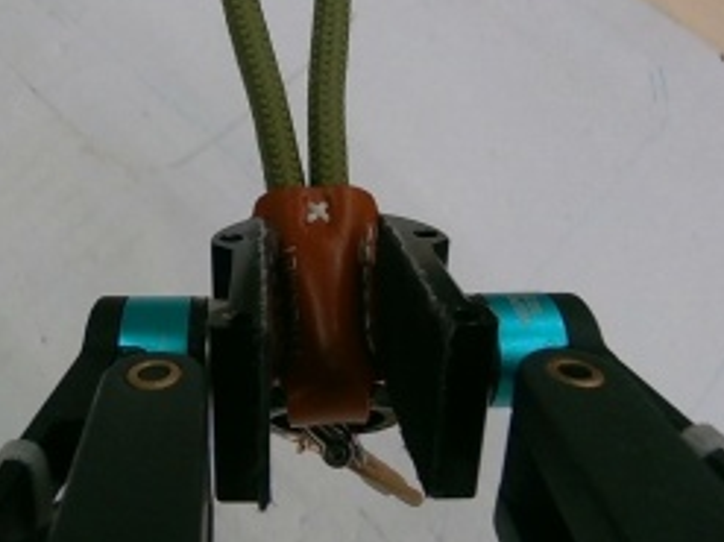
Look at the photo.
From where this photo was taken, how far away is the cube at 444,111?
I can't find the cube in this picture.
Where in the image do you see a key strap, and how far from the camera (in meters)?
312,285, 0.092m
